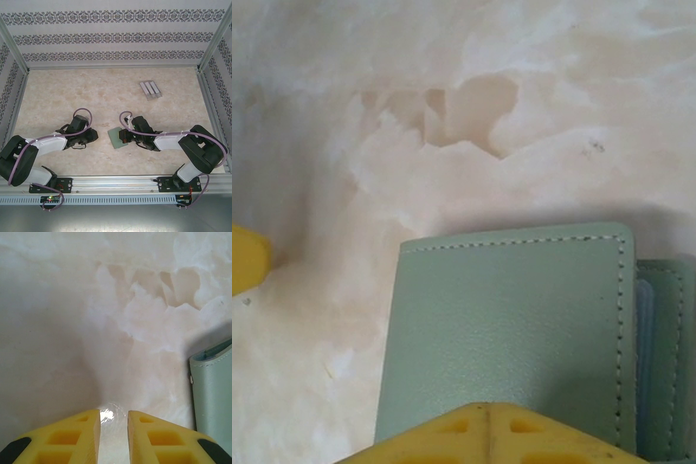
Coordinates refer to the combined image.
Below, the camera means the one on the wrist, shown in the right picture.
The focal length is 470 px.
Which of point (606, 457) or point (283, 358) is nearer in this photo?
point (606, 457)

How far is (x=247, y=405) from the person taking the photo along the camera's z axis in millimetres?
189

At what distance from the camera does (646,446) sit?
0.095 meters

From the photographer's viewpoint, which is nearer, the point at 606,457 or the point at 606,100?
the point at 606,457

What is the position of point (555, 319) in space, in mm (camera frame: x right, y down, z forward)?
(20, 19, 99)

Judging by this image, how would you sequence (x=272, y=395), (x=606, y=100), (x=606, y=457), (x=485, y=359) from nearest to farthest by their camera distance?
(x=606, y=457)
(x=485, y=359)
(x=606, y=100)
(x=272, y=395)

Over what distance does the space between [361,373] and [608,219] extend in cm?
9.5

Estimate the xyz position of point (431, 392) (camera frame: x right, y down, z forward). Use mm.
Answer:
(-8, 39, 112)

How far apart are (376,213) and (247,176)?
9.9 centimetres

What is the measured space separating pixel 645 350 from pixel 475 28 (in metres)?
0.122

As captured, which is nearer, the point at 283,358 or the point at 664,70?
the point at 664,70

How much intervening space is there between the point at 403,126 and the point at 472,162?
39mm

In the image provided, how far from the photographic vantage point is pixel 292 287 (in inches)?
7.46

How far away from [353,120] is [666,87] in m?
0.123

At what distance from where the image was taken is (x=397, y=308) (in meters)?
0.126

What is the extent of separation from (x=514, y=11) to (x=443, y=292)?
9.8 cm

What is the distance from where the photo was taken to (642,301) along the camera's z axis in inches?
3.96

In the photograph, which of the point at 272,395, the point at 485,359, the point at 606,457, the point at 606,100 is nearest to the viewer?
the point at 606,457

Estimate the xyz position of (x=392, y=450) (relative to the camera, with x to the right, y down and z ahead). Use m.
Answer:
(-0.011, 0.034, 0.071)

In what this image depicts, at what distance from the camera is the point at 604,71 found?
129 millimetres

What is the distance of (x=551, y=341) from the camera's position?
9.8 cm

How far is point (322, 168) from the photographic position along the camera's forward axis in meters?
0.198

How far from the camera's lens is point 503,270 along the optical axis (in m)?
0.110
